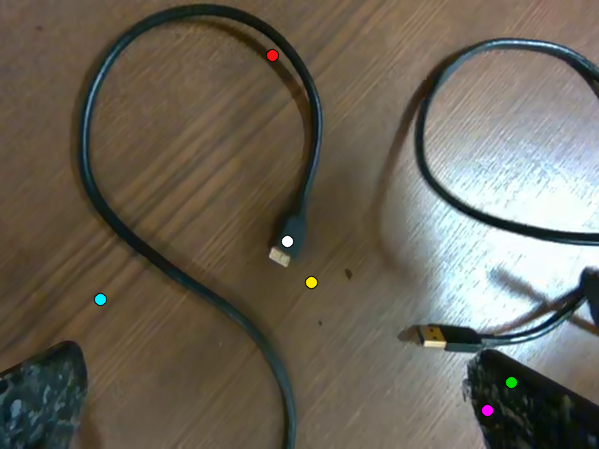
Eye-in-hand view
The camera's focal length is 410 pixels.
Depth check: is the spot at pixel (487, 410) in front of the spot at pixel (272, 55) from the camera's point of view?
Yes.
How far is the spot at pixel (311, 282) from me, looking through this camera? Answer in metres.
0.219 m.
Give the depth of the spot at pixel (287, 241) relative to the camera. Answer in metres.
0.214 m.
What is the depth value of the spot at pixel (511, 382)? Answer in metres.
0.083 m.
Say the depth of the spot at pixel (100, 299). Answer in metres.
0.198 m.
